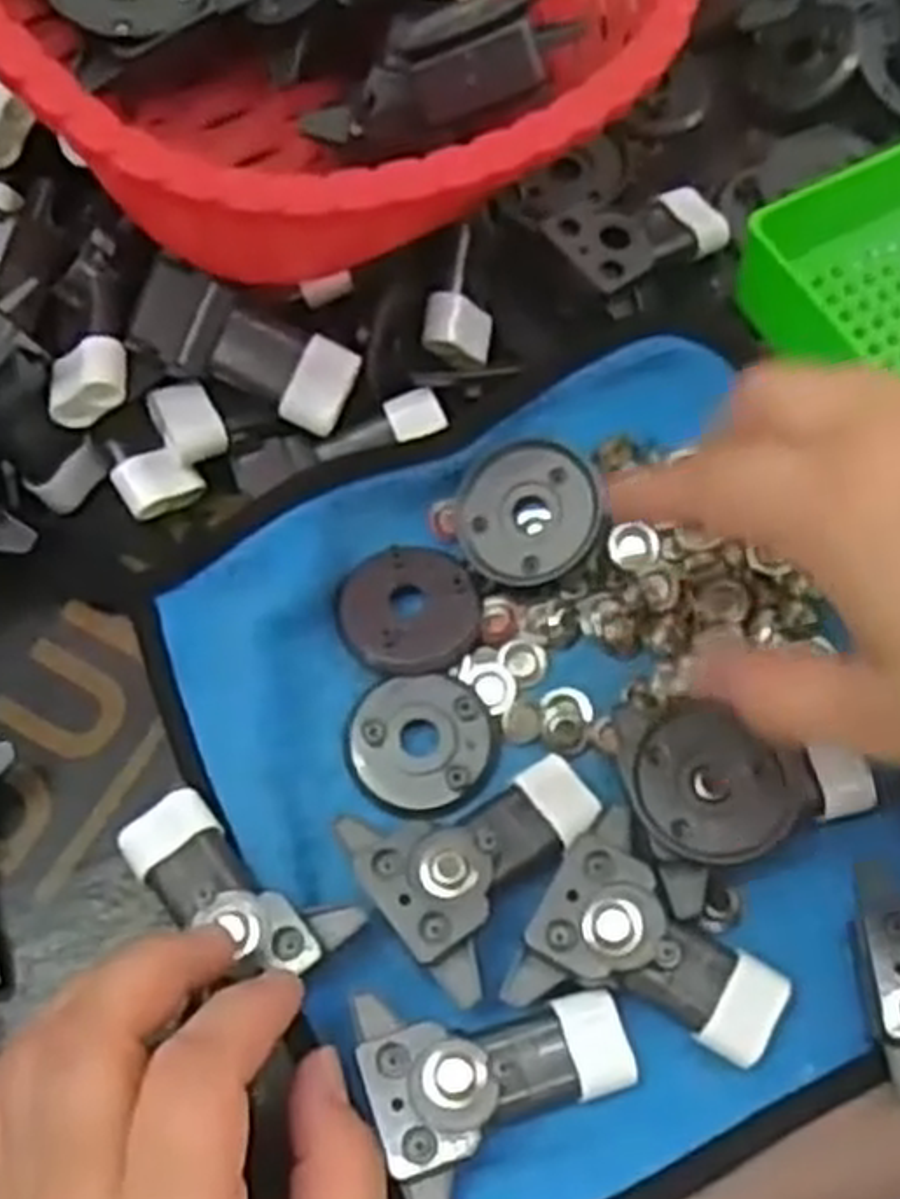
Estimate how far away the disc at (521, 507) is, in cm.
37.1
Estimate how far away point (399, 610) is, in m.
0.364
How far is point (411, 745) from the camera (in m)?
0.351
